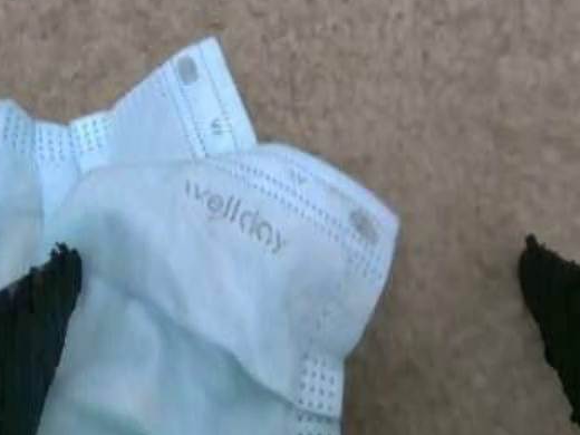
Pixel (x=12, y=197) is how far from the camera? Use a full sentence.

In this image, the depth of pixel (x=12, y=197) is roughly 5.0 inches.

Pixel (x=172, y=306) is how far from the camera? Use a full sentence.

In this image, the depth of pixel (x=172, y=306) is roughly 4.4 inches.

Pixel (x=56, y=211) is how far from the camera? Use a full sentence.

In this image, the depth of pixel (x=56, y=211) is roughly 5.0 inches.

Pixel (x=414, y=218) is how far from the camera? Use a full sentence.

In this image, the depth of pixel (x=414, y=218) is roughly 4.9 inches.

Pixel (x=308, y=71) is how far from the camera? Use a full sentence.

In this image, the depth of pixel (x=308, y=71) is roughly 5.5 inches.

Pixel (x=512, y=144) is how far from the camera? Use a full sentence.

In this image, the depth of pixel (x=512, y=144) is roughly 5.0 inches.

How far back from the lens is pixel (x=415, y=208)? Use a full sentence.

Pixel (x=415, y=208) is at a depth of 4.9 inches.

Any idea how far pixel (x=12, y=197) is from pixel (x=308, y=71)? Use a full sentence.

In the real scene, pixel (x=12, y=197) and pixel (x=308, y=71) are separated by 3.0 inches, point to point.

